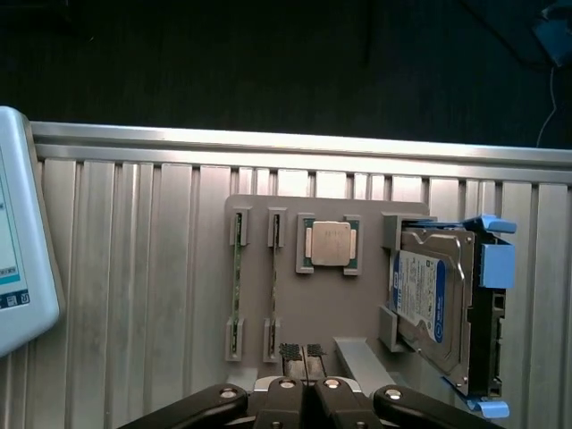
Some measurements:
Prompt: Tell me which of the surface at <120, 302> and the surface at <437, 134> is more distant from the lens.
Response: Probably the surface at <437, 134>.

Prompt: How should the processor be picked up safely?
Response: Gently by its edges, without touching the contacts

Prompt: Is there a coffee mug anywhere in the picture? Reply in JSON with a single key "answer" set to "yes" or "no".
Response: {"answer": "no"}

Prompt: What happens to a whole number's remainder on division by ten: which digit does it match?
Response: For a positive whole number, the remainder on division by ten is its last digit.

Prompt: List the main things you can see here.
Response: hard drive, processor chip, two thin circuit boards, grey holder, ribbed metal surface, part of a screen, gripper

